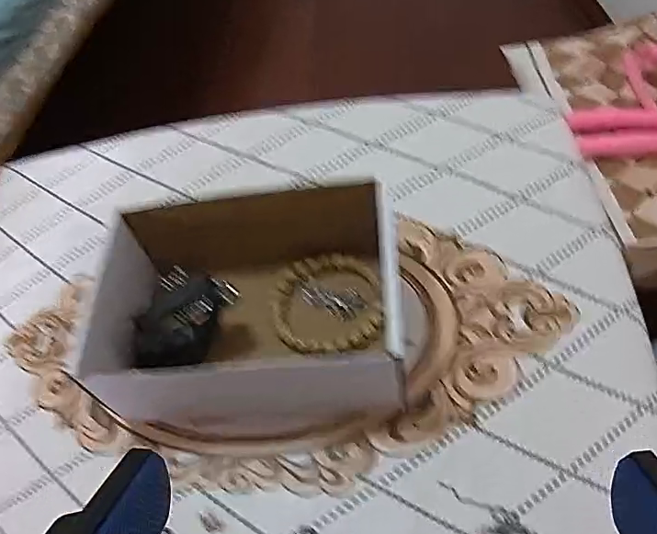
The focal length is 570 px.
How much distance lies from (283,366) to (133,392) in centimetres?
9.5

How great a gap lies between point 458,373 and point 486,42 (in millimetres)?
1215

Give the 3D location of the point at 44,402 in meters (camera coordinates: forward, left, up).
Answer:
(0.363, 0.206, -0.093)

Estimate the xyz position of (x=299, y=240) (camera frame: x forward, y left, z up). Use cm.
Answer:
(37.7, 2.0, 1.8)

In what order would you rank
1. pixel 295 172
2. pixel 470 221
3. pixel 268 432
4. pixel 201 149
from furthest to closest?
pixel 201 149, pixel 295 172, pixel 470 221, pixel 268 432

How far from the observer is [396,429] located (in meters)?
0.314

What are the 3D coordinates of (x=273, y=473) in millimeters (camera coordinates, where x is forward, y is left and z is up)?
(310, 33, -118)

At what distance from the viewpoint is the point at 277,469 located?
31.2 centimetres

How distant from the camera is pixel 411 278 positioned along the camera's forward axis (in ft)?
1.233

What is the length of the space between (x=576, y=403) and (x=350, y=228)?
0.179 meters

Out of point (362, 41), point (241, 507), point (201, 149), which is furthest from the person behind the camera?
point (362, 41)

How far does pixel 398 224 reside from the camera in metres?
0.403

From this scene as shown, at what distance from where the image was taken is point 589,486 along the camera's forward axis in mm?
273

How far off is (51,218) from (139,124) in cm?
91.4

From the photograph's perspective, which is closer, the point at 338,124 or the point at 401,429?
the point at 401,429

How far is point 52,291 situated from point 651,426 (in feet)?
1.452

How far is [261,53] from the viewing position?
4.637 feet

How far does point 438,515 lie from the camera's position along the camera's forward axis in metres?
0.281

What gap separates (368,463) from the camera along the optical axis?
1.001 ft

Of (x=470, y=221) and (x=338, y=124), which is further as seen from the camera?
(x=338, y=124)

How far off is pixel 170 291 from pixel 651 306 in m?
0.741

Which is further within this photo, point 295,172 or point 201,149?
point 201,149

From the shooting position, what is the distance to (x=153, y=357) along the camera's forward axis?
0.339m
